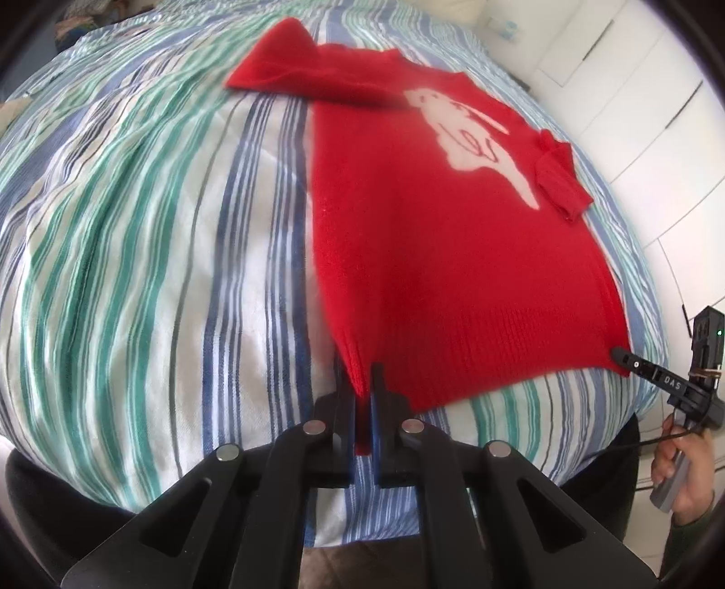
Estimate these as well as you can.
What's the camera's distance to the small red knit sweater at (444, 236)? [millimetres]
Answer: In this image, the depth of the small red knit sweater at (444, 236) is roughly 164 mm.
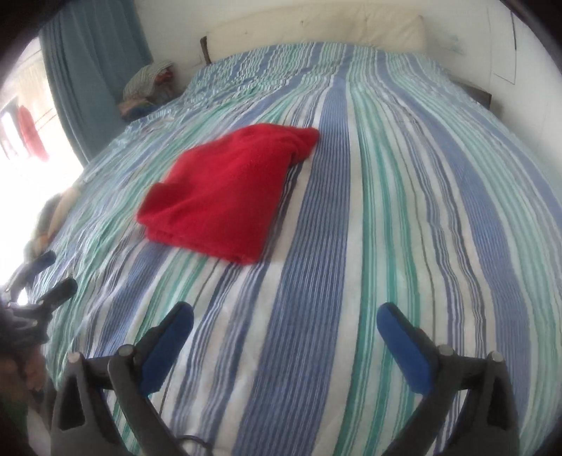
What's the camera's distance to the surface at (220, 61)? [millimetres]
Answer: In this image, the depth of the surface at (220, 61) is roughly 1150 mm.
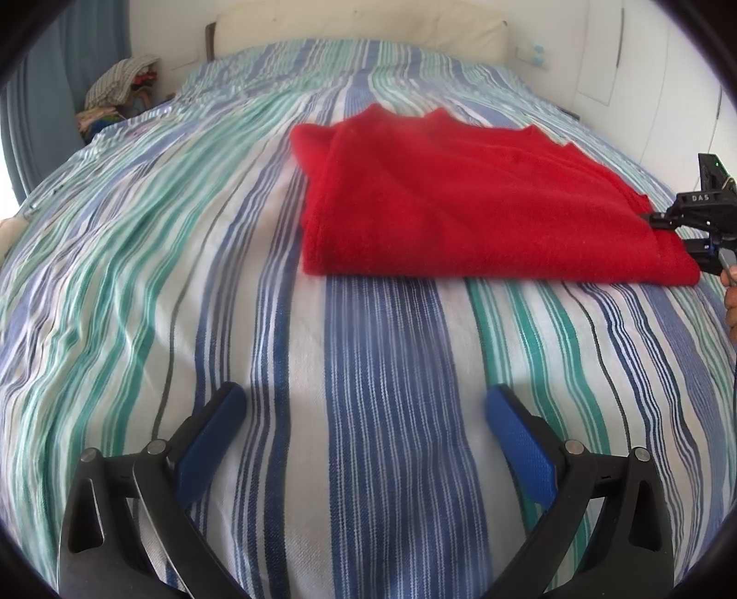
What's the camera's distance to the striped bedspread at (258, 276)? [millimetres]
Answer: In this image, the depth of the striped bedspread at (258, 276) is roughly 119 mm.
